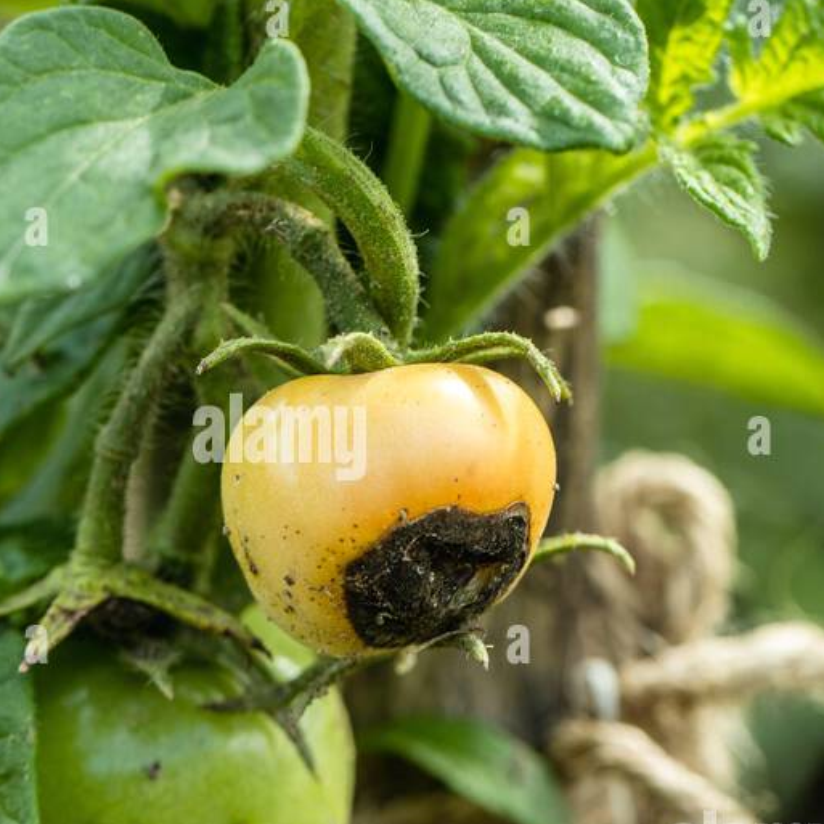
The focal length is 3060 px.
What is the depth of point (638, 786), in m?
0.51
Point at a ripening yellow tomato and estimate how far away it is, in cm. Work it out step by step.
Pixel: (386, 501)
Edge pixels: (232, 548), (553, 448)
Apparent size = √((553 − 232)² + (548 − 448)²) = 336 px
Real size ≈ 4.0 cm
Depth = focal length × real size / apparent size = 3060 × 4.0 / 336 = 36.4 cm
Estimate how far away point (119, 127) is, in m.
0.35
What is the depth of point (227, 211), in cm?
37.5
